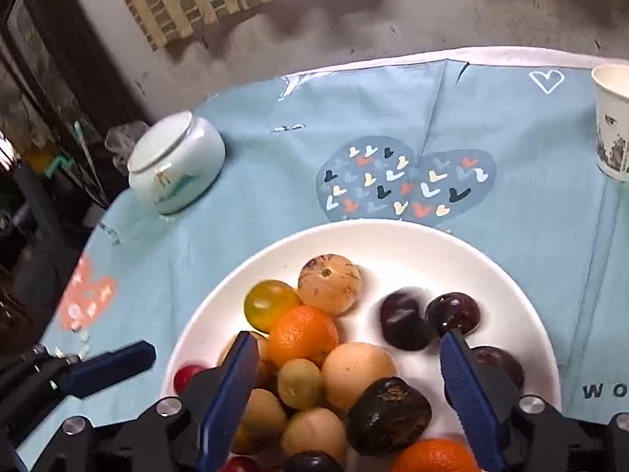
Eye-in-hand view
Input: I need to know whether the dark purple fruit at (405, 329) is narrow enough for fingers that open to 0.01 m. Is it?
Output: no
Input: Would moving the dark plum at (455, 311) left or right bring it to the horizontal centre of the image?
Output: left
